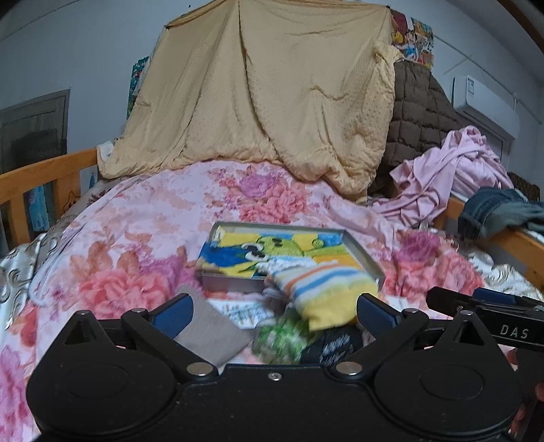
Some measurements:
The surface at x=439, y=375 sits 4.9 centimeters from the camera.
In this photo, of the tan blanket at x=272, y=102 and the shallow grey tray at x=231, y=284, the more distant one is the tan blanket.
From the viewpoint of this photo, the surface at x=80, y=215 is 40.7 centimeters away.
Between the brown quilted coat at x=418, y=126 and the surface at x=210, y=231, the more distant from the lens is the brown quilted coat at x=418, y=126.
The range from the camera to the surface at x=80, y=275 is 28.4 centimeters.
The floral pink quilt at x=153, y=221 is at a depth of 53.7 centimeters.
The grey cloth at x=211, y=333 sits 28.6 centimeters from the camera.
